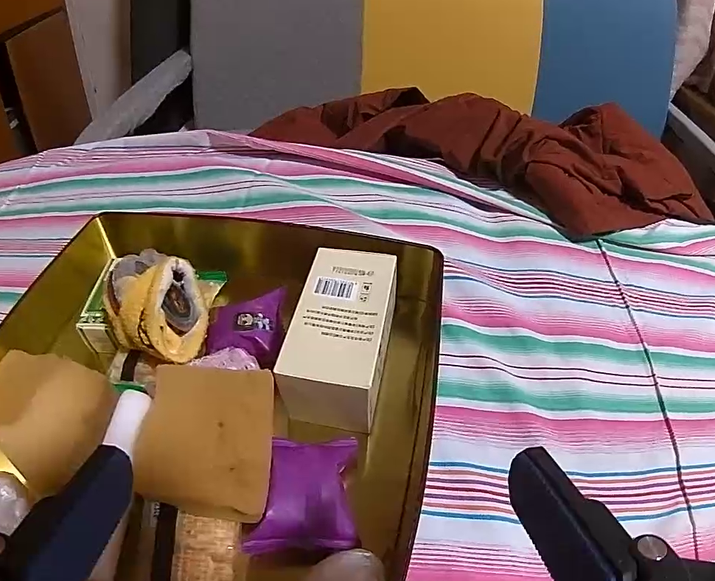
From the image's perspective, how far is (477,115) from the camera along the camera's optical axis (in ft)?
1.478

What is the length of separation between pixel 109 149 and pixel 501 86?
763mm

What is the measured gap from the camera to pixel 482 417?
261mm

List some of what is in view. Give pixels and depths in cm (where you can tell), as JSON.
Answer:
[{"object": "cream box", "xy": [341, 346], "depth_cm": 22.9}, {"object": "gold tray", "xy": [426, 360]}, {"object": "striped tablecloth", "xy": [654, 360], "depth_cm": 29.7}]

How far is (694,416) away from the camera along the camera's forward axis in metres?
0.262

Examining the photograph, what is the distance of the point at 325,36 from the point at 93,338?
0.793 m

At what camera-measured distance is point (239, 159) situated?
1.474 feet

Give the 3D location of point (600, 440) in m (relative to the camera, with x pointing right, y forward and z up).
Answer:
(0.157, 0.248, -0.092)

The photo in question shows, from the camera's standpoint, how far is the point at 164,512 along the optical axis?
182 mm

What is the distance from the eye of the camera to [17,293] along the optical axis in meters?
0.322

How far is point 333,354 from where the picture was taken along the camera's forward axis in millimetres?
226

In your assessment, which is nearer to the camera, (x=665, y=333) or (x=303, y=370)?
(x=303, y=370)

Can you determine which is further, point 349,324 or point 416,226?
point 416,226

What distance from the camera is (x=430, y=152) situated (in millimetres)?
462

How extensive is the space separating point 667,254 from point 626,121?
0.353 metres

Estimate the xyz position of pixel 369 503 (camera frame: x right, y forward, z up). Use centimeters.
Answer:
(0.8, 21.9, -11.1)

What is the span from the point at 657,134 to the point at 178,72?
110.3cm

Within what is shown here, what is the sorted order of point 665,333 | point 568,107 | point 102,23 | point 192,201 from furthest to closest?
point 102,23
point 568,107
point 192,201
point 665,333
